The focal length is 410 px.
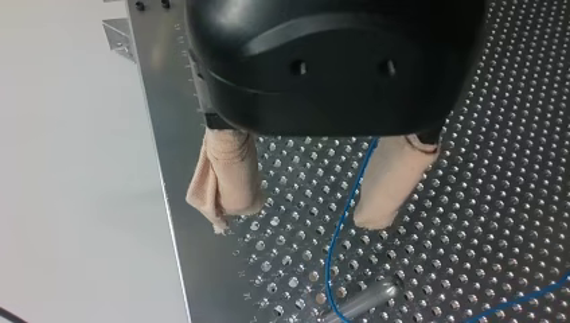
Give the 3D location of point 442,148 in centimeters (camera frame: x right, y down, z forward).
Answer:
(17.2, -2.9, 45.9)

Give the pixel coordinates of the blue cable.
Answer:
(340, 222)

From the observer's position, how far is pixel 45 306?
1.123 ft

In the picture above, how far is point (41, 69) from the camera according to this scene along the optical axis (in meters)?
0.453

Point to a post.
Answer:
(363,300)

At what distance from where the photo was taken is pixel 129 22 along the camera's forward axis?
472 mm

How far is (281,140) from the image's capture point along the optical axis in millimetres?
431

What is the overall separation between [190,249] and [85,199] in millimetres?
114

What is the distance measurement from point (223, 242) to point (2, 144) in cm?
24.1

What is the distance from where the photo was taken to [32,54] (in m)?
0.461

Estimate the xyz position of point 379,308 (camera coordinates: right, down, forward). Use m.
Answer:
(0.081, 0.121, 0.369)

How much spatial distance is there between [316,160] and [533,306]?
0.251 m

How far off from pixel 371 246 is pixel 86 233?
0.266 meters

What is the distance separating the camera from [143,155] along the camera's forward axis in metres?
0.423

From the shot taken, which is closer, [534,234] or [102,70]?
[534,234]

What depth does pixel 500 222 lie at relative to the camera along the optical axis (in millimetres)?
427

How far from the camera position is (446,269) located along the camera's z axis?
0.398 m

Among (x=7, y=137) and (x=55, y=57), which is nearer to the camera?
(x=7, y=137)

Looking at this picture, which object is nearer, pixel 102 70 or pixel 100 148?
pixel 100 148
